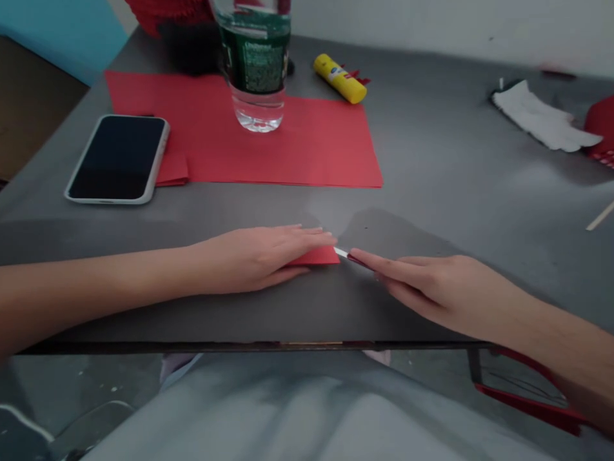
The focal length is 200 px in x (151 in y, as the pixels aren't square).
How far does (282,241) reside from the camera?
0.551ft

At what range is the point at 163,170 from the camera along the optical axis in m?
0.224

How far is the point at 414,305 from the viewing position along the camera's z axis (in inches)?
6.42

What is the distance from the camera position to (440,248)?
0.257 meters

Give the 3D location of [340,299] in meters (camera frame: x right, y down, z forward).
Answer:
(0.034, 0.092, 0.206)

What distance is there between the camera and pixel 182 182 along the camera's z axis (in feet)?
0.729

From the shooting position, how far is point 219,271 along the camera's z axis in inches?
5.67

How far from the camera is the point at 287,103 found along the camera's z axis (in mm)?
308

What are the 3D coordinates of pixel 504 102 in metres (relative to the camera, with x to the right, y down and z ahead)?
(0.362, -0.311, 0.391)

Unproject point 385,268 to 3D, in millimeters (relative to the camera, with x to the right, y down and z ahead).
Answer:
(67, 43, 178)

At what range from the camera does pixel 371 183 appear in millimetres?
274

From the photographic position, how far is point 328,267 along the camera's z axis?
212 millimetres

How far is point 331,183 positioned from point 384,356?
484 millimetres
